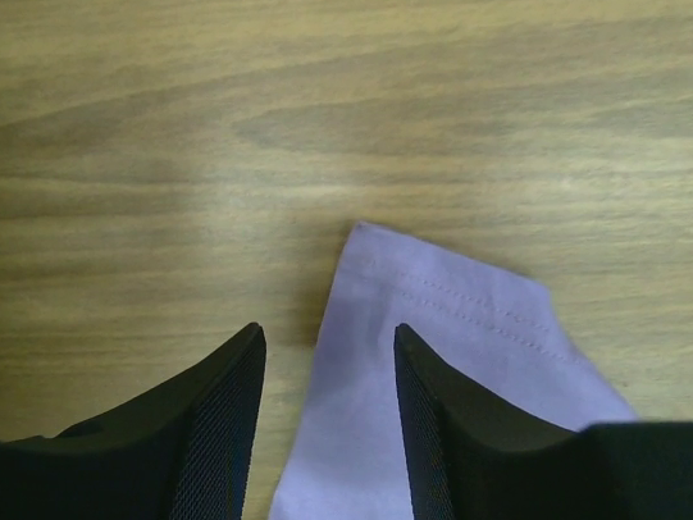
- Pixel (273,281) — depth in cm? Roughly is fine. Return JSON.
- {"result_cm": 17}
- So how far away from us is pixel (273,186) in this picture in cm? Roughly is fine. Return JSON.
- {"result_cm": 17}
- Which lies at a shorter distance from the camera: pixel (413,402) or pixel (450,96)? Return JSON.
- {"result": "pixel (413,402)"}
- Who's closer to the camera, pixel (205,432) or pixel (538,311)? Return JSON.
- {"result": "pixel (205,432)"}
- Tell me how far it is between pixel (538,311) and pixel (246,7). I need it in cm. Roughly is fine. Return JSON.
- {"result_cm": 14}
